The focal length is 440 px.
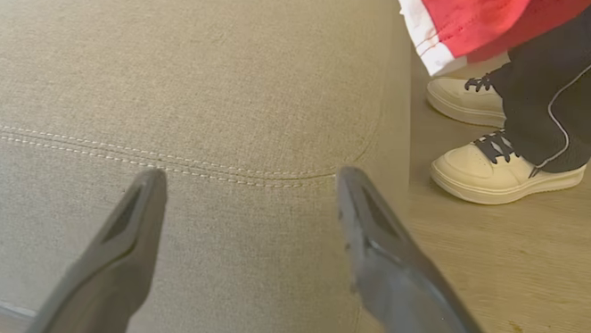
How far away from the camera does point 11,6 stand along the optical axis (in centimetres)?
43.8

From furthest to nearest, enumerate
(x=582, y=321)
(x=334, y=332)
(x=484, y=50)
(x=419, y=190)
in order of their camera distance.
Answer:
(x=419, y=190), (x=582, y=321), (x=334, y=332), (x=484, y=50)

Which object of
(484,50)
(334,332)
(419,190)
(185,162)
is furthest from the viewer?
(419,190)

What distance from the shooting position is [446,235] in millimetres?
744

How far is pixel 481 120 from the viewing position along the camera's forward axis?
0.961 meters

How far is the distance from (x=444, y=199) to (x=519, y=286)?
18.9 centimetres

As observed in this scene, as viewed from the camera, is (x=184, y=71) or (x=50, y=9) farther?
(x=50, y=9)

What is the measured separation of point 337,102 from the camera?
355mm

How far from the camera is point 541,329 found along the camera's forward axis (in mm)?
621

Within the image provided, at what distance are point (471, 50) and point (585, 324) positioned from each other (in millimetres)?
587

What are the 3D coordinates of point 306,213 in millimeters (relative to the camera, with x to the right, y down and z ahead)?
(7, 33, 314)

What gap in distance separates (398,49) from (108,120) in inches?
12.77

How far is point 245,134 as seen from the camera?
1.058 ft

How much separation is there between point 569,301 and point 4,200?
0.720 m

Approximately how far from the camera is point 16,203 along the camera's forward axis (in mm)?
346

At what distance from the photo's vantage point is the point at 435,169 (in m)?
0.821

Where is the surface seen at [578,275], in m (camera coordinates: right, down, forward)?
(0.424, 0.163, 0.694)

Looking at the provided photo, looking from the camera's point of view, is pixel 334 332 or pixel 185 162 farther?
pixel 334 332

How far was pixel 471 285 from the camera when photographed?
0.670 m

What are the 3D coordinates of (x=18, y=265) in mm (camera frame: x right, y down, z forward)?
(-257, 93, 395)

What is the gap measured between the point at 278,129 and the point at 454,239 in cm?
51.3

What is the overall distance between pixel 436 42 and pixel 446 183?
62.9 cm
